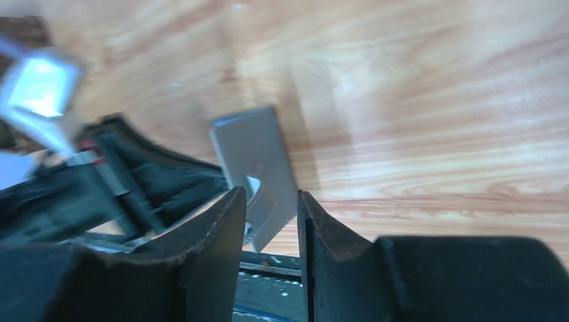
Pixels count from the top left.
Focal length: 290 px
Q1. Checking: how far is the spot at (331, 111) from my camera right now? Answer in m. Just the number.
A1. 0.242

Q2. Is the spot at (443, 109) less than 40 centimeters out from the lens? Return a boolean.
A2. true

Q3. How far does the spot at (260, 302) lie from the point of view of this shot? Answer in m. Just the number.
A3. 0.377

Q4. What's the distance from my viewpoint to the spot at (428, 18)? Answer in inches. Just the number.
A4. 7.4

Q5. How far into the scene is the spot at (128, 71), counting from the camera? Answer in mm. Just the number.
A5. 358

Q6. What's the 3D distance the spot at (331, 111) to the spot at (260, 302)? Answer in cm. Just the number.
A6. 27.4

